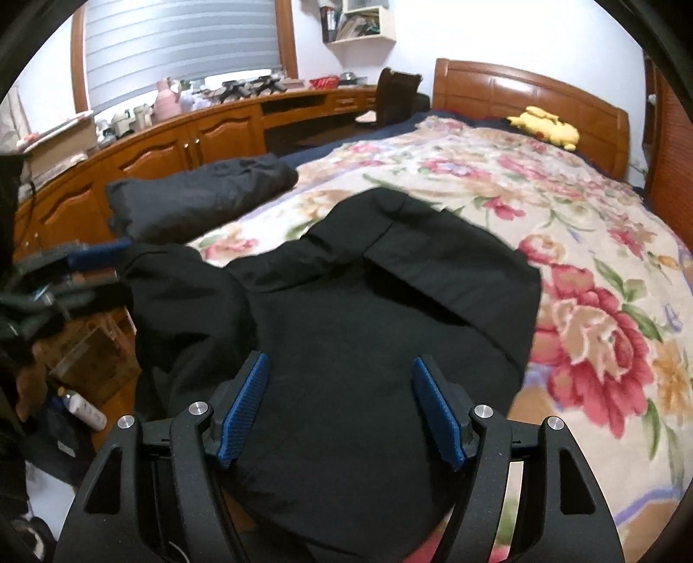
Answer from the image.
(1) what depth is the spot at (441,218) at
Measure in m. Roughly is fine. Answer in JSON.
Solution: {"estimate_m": 0.19}
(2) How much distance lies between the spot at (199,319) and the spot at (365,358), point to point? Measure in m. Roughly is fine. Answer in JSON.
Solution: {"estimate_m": 0.10}
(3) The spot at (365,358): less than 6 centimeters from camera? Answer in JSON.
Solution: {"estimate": false}
